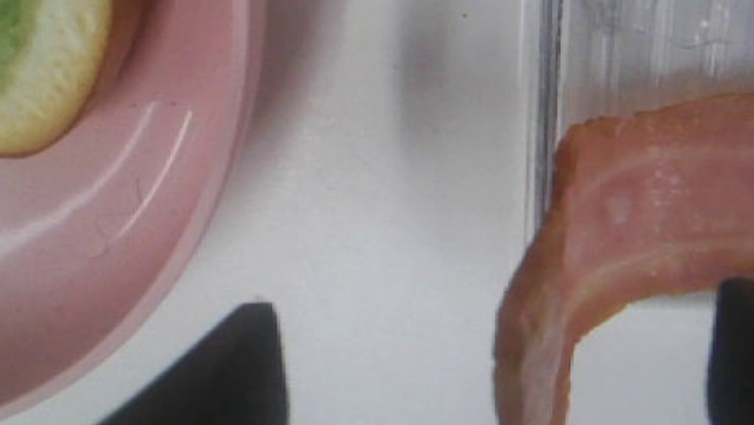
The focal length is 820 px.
How far are the tips of the gripper jaws from the bread slice at 53,69 (mm)? Tell me briefly. -> The bread slice at 53,69 is located 92 millimetres from the end effector's fingertips.
What's the depth of the plate at 79,232 in this frame (mm)? Tell me briefly. -> The estimated depth of the plate at 79,232 from the camera is 183 millimetres.
Are the gripper and the plate at 79,232 aligned to within 49 millimetres? Return a boolean. -> false
